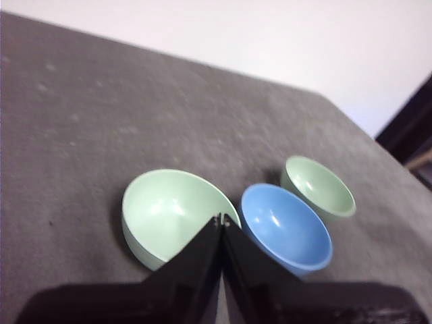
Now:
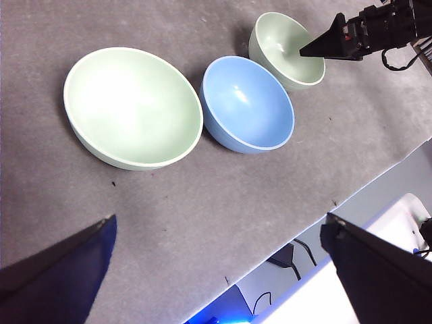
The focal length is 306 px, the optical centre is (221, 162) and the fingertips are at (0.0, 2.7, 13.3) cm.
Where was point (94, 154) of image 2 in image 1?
[138, 257]
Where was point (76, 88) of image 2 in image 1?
[133, 198]
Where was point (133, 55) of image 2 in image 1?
[183, 176]
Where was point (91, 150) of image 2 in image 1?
[137, 251]
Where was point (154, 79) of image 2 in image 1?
[199, 198]
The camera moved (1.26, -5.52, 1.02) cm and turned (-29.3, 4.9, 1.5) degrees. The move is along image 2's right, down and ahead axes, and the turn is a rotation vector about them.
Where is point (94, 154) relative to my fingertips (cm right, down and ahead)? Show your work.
In image 1: (138, 257)
Lens distortion: small
With the camera's turn undone = (138, 257) rotated by (29.3, -4.9, -1.5) degrees = (112, 99)
Parallax in y = 99 - 154 = -55 px
Pixels from centre = 99 - 162 = -63 px
Depth = (focal length · move down - pixels from centre · move ahead) / parallax = (306 · (-5.52) - (-63) · 1.02) / (-55) = (-1689.12 - (-64.26)) / (-55) = -1624.86 / (-55) = 29.5 cm
Right of the camera = (x - centre x) · depth / focal length = (94 - 221) · 29.5 / 306 = -12.2 cm
Down from the camera = (y - centre y) · depth / focal length = (154 - 162) · 29.5 / 306 = -0.8 cm
Offset = (right, down, depth) - fingertips = (-12.2, -0.8, 29.5) - (0.0, 2.7, 13.3) = (-12.2, -3.5, 16.2) cm
If I closed now, would that point be between the fingertips? no
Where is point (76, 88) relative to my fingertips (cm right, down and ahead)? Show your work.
In image 1: (133, 198)
Lens distortion: small
With the camera's turn undone = (133, 198) rotated by (29.3, -4.9, -1.5) degrees = (94, 36)
Parallax in y = 36 - 88 = -52 px
Pixels from centre = 36 - 162 = -126 px
Depth = (focal length · move down - pixels from centre · move ahead) / parallax = (306 · (-5.52) - (-126) · 1.02) / (-52) = (-1689.12 - (-128.52)) / (-52) = -1560.6 / (-52) = 30.0 cm
Right of the camera = (x - centre x) · depth / focal length = (76 - 221) · 30.0 / 306 = -14.2 cm
Down from the camera = (y - centre y) · depth / focal length = (88 - 162) · 30.0 / 306 = -7.3 cm
Offset = (right, down, depth) - fingertips = (-14.2, -7.3, 30.0) - (0.0, 2.7, 13.3) = (-14.2, -10.0, 16.7) cm
If I closed now, would that point be between the fingertips? no
